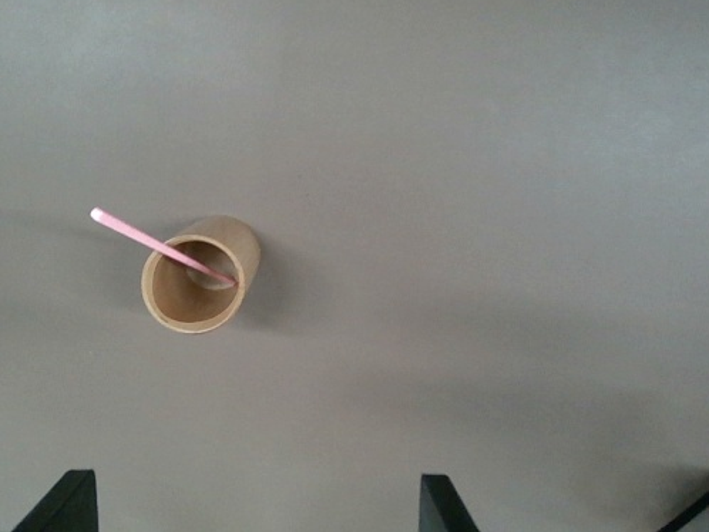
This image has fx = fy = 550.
In the plane normal to the approach direction, the tool must move to align with the orange-brown cup located at 197,285 by 9 centimeters left and 2 centimeters up.
Depth-wise, along the approach, the chopstick located at 157,246 lies in front of the fingers by 25 centimeters.
The approach-axis offset between the TCP and the orange-brown cup located at 197,285 is 38 centimeters.
